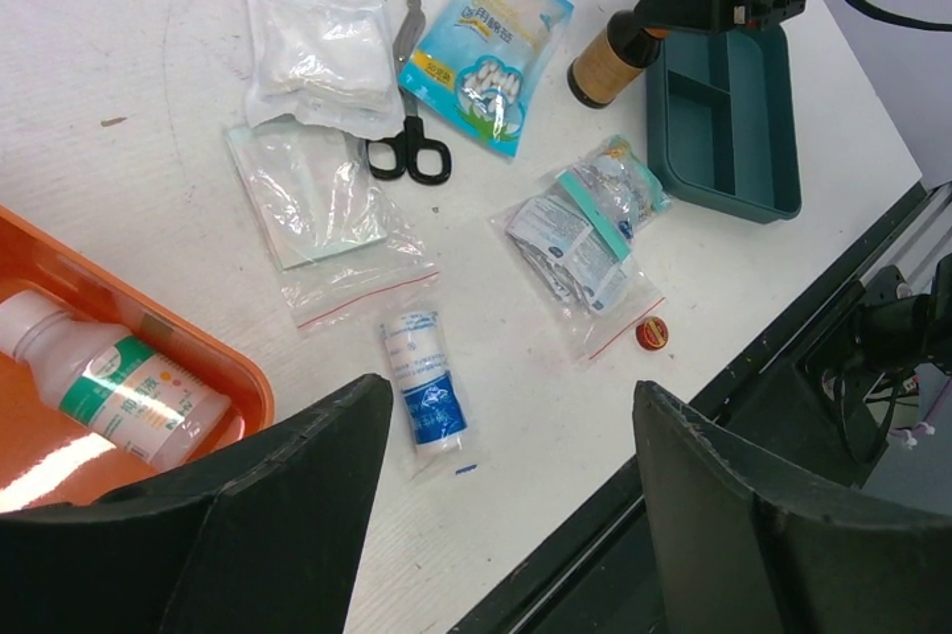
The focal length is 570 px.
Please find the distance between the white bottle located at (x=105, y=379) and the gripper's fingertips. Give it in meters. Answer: 0.205 m.
